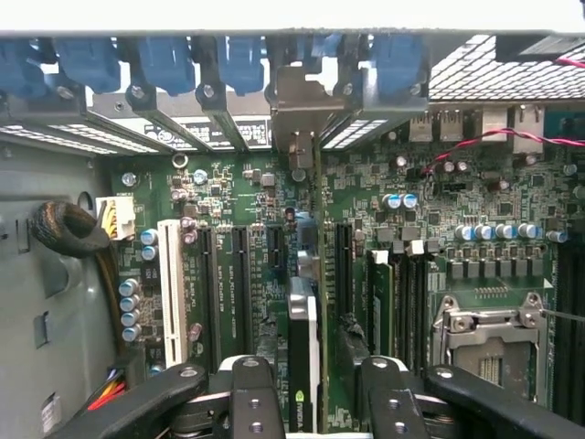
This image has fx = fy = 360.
Q1. the gpu seen at x=303, y=351 vs the empty processor socket seen at x=489, y=339, which is further away
A1. The more distant is the empty processor socket.

Q2. the spot at x=69, y=53 vs the spot at x=498, y=66, which is further away
A2. The more distant is the spot at x=498, y=66.

Q3. the spot at x=30, y=289 vs the spot at x=255, y=158, which is further away
A3. The more distant is the spot at x=255, y=158.

Q4. Could you tell me how far apart the gpu seen at x=303, y=351 and the empty processor socket seen at x=489, y=339 really are? No need to be exact.
A4. Best guess: 145 mm.

Q5. Find the distance between the spot at x=421, y=210 and the camera. No need to be exact.
A5. Approximately 221 mm.

Q6. Give the depth of the spot at x=272, y=155 relative to the camera. No need to be exact.
A6. Approximately 215 mm.

